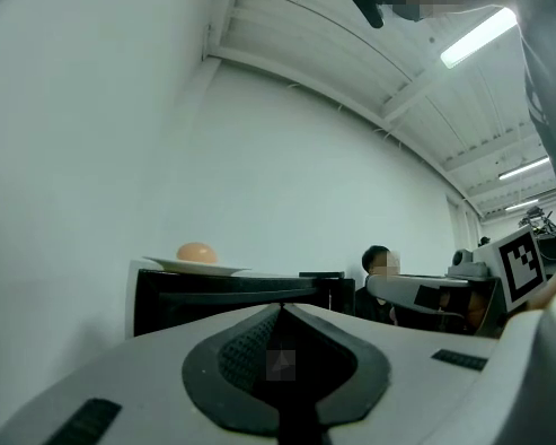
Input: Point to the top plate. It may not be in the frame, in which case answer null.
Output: [197, 267]
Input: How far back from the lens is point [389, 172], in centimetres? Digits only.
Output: 160.3
